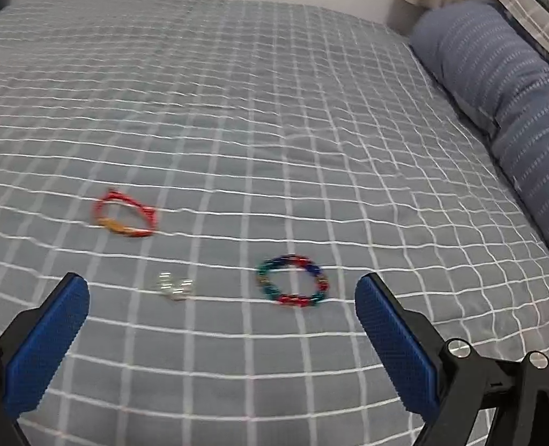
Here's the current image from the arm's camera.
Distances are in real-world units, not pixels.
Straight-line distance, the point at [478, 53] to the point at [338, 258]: 64.7 centimeters.
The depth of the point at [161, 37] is 71.2 centimeters.
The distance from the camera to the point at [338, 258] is 35.6 centimeters.
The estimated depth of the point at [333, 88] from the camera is 67.8 centimeters.
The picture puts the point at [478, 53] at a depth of 59.9 centimeters.
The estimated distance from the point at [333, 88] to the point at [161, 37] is 45.7 centimeters.
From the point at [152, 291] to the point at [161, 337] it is 4.8 centimeters.
